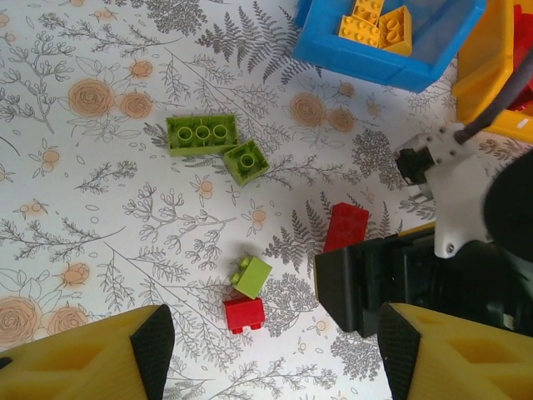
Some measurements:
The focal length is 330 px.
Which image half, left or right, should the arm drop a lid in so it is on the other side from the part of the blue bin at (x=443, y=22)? Left.
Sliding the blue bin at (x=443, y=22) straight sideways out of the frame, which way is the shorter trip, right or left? Right.
